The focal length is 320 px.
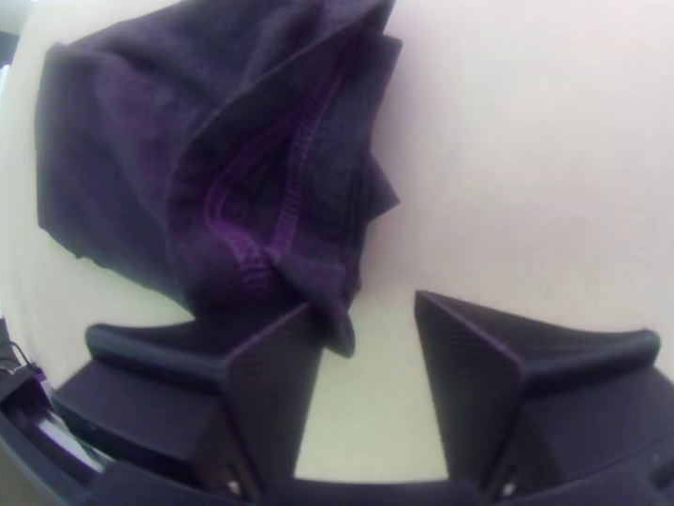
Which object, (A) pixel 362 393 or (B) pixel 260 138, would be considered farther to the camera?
(A) pixel 362 393

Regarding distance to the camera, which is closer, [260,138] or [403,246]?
[260,138]

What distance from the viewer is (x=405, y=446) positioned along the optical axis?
0.175 metres

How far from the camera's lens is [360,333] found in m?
0.167

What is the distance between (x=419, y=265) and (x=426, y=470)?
0.479 ft

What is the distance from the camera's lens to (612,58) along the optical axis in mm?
102

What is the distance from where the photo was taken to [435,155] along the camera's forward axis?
141mm

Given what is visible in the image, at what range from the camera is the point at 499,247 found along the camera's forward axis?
0.463 feet

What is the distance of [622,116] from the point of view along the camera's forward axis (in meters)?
0.108

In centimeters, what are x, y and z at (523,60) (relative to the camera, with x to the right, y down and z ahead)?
(9.2, -9.5, 11.9)

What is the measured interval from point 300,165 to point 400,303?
0.087m

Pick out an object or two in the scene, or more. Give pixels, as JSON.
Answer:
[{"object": "shirt", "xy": [124, 158]}]

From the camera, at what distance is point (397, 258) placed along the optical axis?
0.508ft

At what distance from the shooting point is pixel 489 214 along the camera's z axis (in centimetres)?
14.0

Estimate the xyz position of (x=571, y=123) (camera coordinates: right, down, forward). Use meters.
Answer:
(0.116, -0.062, 0.119)

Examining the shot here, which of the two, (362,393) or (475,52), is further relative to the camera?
(362,393)

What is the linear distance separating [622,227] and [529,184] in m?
0.064

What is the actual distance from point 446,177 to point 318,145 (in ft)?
0.223
